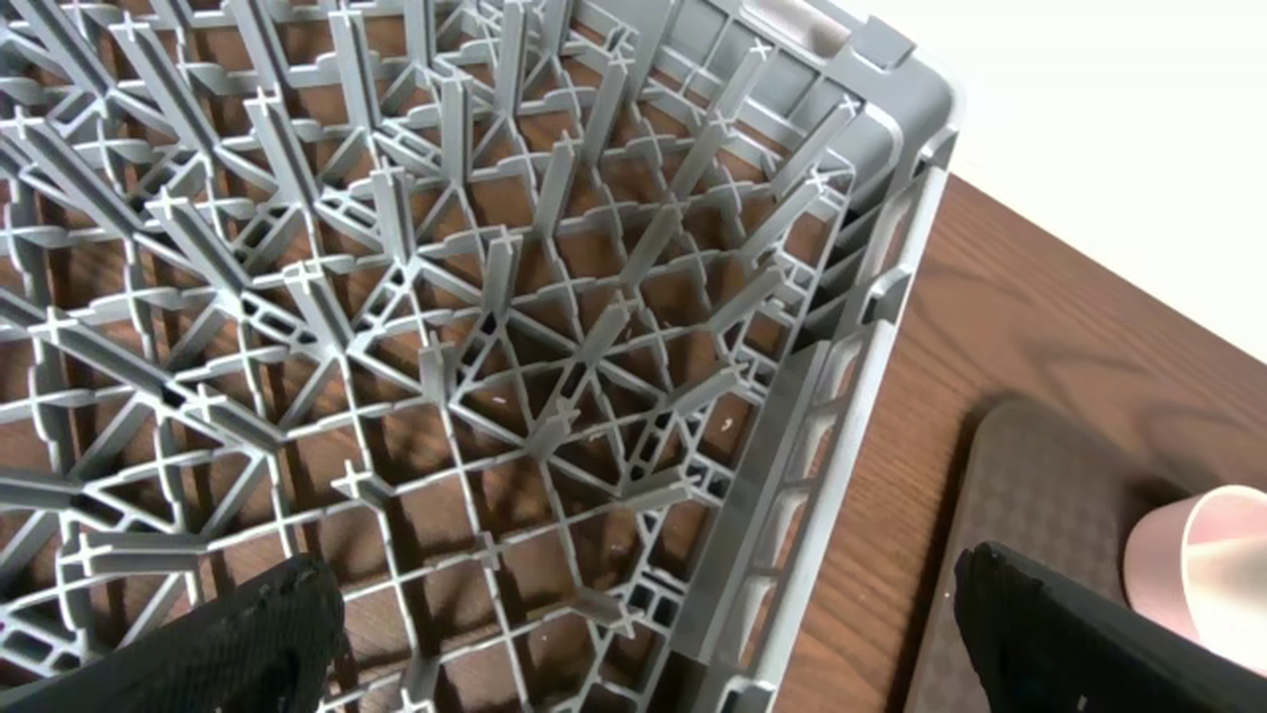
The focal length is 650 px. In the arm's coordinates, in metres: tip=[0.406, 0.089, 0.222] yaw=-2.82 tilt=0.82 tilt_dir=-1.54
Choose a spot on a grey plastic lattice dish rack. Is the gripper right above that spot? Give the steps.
Grey plastic lattice dish rack: at (460, 268)
Spot straight below the gripper: (498, 572)
Offset right in the image ≈ -0.029 m
Offset up in the image ≈ 0.149 m
Image right, in the arm's axes = (cos(yaw), sin(yaw)) = (cos(-2.82), sin(-2.82)) = (-0.949, -0.316)
Image up, in the arm's axes = (-sin(yaw), cos(yaw)) = (0.316, -0.949)
Move = offset right × image right + offset up × image up = -0.029 × (-0.949, -0.316) + 0.149 × (0.316, -0.949) = (0.075, -0.132) m
Goal = tip + move = (0.406, 0.089) + (0.075, -0.132) = (0.481, -0.043) m
Distance to move = √(0.075² + (-0.132)²) = 0.152 m
Lined up (within 0.02 m)? 0.152 ≥ 0.02, so no
